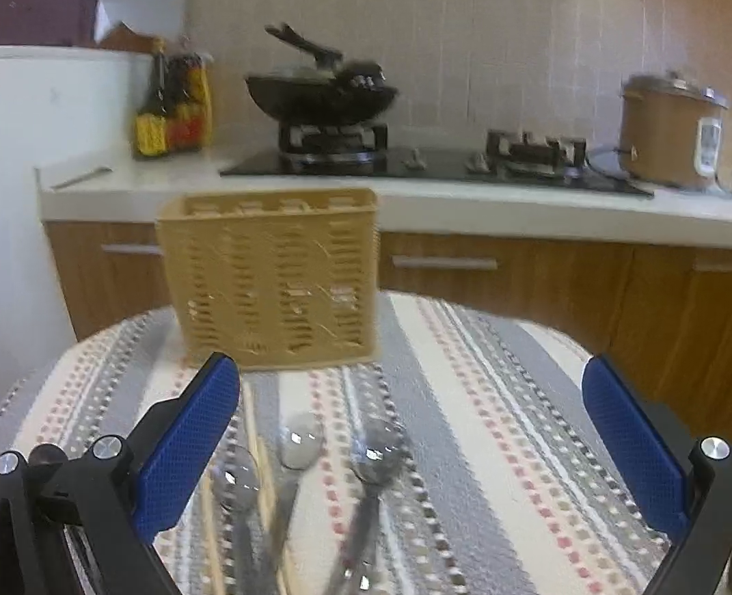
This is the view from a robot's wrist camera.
Would you say point column 439, row 17 or point column 270, row 97 is farther from the camera?
point column 439, row 17
Next: point column 636, row 162 or point column 237, row 490, which is closer to the camera?
point column 237, row 490
Is point column 215, row 25 nearer the camera than point column 522, row 432, or is it the reverse?
point column 522, row 432
Along the viewing direction, how far away is point column 238, row 241, in centimeters? Roughly is fine. Digits only.
31
what's the real distance point column 237, row 490 to point column 636, row 162
Give it in centimeters. Roughly is fine. Digits only.
95
How far is point column 270, row 97 to point column 439, row 17, in centimeters? Roughly is fine. Digits only.
54
Compute the norm of the vector from point column 215, row 25 to point column 522, row 432. Give it in centimeters. Roughly is fine. Digits only.
119
